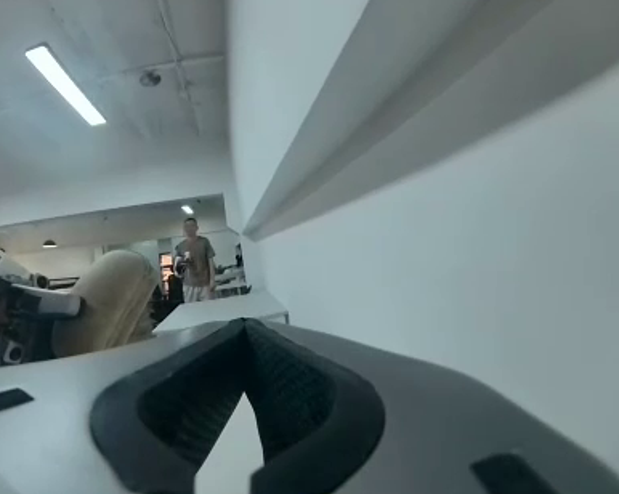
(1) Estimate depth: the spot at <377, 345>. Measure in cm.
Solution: 71.5 cm.
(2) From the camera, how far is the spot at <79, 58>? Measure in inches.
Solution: 49.2 in.
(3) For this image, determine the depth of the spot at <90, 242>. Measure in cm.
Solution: 490.9 cm.
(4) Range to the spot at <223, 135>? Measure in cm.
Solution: 332.3 cm.
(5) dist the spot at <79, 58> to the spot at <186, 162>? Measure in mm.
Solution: 2049 mm.
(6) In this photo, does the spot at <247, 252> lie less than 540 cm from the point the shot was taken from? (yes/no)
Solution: Yes.
